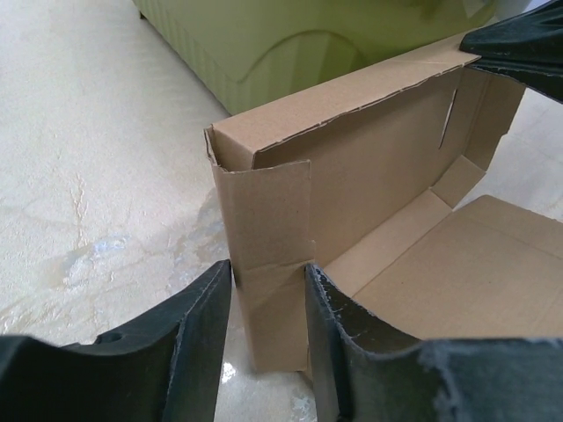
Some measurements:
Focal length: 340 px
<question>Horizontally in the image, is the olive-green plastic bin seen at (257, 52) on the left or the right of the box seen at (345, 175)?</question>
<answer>left</answer>
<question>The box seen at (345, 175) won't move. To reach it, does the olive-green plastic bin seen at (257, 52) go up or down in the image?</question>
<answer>down</answer>
